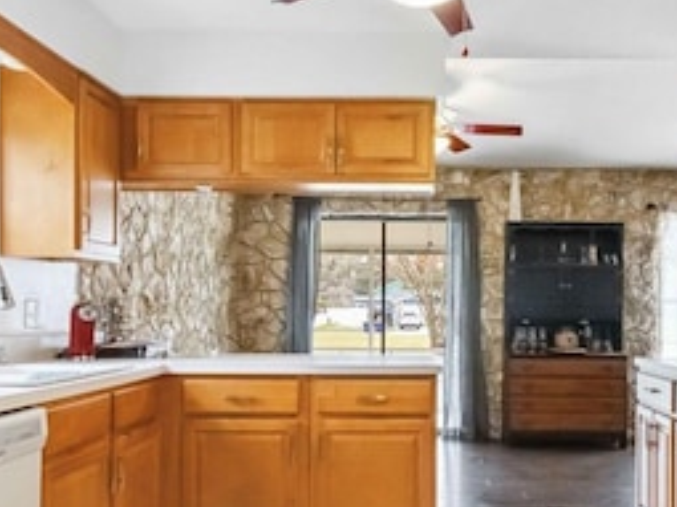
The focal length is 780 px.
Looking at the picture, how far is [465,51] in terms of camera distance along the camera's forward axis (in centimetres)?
410

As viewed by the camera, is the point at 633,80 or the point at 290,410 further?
the point at 633,80

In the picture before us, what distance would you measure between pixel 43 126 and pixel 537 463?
14.3 ft

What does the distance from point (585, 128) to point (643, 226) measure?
187cm

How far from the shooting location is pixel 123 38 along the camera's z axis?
3934mm

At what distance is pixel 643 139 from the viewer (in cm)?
614

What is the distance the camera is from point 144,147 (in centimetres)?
393

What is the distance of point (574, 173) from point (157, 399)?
5.23 meters

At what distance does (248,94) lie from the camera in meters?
3.86

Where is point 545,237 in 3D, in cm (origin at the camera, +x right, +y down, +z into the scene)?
(202, -14, 747)

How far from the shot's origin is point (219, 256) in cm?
683

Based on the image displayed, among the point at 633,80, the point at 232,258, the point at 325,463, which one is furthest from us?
the point at 232,258

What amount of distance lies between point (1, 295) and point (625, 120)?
4.36 m

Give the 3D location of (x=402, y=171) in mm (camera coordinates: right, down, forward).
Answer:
(310, -368, 3690)

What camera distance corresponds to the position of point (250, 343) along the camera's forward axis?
7407 mm

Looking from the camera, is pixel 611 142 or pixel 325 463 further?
pixel 611 142

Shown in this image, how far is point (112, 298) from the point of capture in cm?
415

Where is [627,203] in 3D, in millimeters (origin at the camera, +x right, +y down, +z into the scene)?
(2767, -467, 7305)

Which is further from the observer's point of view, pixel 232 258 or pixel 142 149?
pixel 232 258

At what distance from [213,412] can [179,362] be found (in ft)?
0.87

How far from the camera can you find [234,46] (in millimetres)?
3878

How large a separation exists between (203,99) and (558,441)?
473cm

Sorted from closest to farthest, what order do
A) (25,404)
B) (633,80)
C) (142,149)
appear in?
(25,404)
(142,149)
(633,80)
